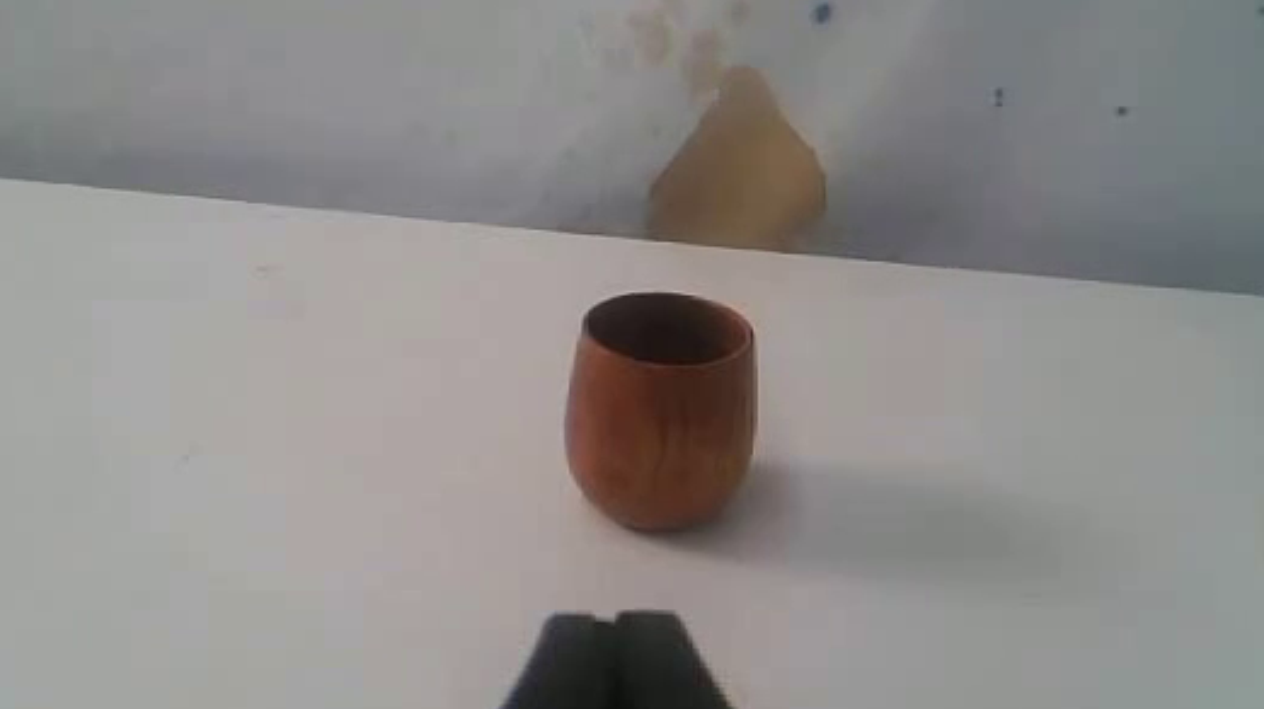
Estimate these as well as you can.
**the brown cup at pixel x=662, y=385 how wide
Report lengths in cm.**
about 7 cm

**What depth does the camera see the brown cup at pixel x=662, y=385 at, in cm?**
about 42 cm

